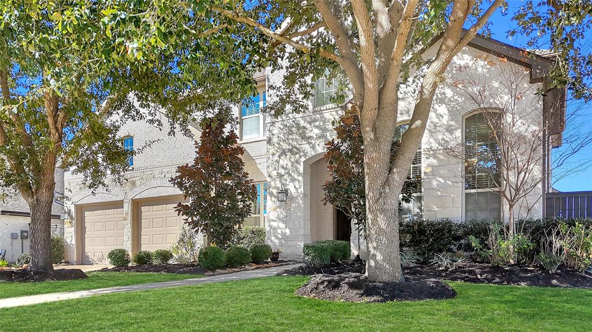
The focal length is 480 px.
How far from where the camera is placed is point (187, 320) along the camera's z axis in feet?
17.7

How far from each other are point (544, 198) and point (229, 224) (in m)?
7.17

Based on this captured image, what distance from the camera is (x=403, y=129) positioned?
37.9 feet

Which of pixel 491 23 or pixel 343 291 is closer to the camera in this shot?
pixel 343 291

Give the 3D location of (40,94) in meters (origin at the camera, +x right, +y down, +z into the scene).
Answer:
(-4.22, -1.18, 7.84)

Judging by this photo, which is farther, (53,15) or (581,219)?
(581,219)

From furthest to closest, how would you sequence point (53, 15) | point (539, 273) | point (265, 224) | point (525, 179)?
point (265, 224)
point (525, 179)
point (539, 273)
point (53, 15)

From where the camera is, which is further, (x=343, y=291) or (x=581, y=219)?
(x=581, y=219)

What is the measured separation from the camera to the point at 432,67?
7.04 metres

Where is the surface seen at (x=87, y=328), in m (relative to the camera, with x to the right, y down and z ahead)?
(-2.25, 1.76, 5.14)

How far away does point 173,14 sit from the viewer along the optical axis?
5730 millimetres

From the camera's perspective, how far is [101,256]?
17.9 m

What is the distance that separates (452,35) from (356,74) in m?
1.47

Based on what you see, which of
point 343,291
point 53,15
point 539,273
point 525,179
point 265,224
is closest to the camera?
point 53,15

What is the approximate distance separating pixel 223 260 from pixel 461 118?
636cm

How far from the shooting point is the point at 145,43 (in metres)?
5.05

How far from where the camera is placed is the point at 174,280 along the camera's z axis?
31.9ft

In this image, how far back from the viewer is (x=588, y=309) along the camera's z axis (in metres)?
5.72

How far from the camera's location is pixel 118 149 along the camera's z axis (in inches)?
475

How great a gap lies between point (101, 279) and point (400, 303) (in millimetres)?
6942

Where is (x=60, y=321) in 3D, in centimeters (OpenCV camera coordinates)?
(-277, 183, 561)

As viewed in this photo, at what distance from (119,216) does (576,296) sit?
15.1 metres

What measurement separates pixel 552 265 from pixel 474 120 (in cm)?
372
